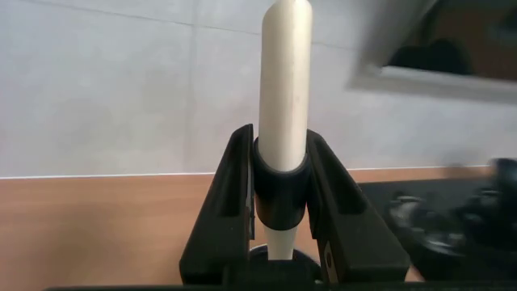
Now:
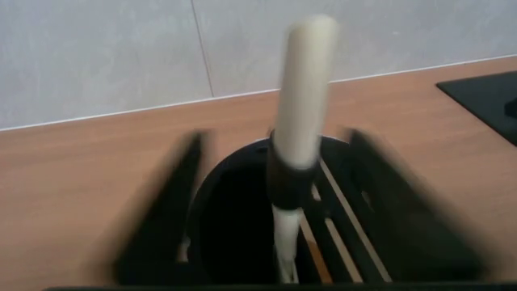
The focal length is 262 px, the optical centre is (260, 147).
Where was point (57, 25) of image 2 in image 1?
[71, 99]
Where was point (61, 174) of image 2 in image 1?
[50, 233]
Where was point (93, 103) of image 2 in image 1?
[77, 161]
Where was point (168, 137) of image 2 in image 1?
[151, 205]
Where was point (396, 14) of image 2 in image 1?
[332, 130]
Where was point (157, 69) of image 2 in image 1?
[147, 142]
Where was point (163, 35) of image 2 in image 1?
[161, 119]
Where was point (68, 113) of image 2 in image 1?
[48, 167]
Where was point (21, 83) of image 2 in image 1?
[11, 137]
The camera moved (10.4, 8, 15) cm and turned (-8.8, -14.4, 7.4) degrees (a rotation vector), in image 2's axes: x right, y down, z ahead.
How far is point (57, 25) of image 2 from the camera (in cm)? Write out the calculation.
In image 1: (71, 99)
Lens distortion: too large to triangulate
Estimated depth ≈ 48.7 cm
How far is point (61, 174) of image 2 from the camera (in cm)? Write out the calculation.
In image 1: (50, 233)
Lens distortion: too large to triangulate
Estimated depth ≈ 45.8 cm
